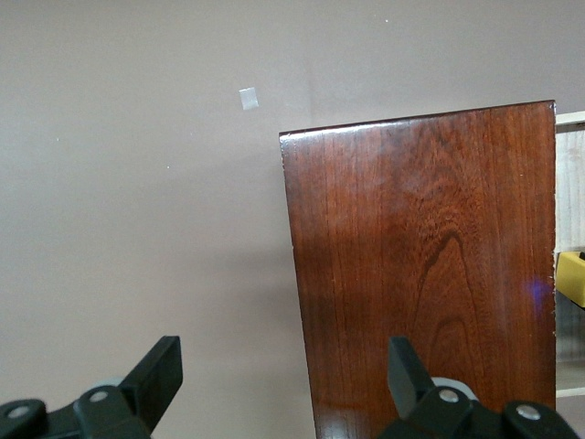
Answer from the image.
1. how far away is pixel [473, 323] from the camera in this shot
around 358 mm
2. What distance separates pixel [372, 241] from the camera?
around 348 mm
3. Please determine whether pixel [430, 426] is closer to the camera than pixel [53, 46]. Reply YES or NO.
YES
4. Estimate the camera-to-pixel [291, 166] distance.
around 341 mm
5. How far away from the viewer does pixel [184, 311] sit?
around 595 mm
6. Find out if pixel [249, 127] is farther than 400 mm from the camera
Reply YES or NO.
YES
